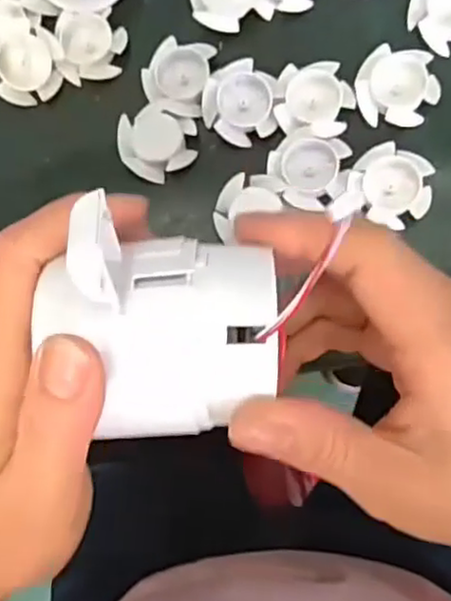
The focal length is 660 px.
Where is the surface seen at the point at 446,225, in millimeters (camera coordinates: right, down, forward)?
(111, -37, 338)

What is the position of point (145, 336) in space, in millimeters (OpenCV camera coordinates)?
(-22, 10, 177)

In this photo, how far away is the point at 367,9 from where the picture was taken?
0.353 metres

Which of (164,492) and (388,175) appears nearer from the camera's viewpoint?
(388,175)

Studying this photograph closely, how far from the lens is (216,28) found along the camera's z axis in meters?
0.350

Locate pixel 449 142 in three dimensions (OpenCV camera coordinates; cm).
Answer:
(11.4, -8.0, 34.3)

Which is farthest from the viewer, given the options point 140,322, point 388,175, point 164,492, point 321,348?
point 164,492

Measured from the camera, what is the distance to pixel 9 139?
0.357 meters

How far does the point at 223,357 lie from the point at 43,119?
236 millimetres

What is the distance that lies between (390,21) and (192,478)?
32.4 cm

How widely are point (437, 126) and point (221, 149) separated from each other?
111 millimetres

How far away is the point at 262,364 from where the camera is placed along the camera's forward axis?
0.590ft

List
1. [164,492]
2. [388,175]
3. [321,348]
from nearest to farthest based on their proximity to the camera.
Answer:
[321,348]
[388,175]
[164,492]

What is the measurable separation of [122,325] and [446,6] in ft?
0.871

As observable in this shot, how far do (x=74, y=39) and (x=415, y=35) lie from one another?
0.587 ft

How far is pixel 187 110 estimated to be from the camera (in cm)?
34.8

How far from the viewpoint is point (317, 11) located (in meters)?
0.356

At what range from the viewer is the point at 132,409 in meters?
0.182

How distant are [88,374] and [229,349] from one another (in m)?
0.039

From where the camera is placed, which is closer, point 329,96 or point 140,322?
point 140,322

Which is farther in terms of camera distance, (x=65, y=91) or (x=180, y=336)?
(x=65, y=91)

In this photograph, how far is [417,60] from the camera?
0.337 metres

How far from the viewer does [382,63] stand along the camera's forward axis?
341mm
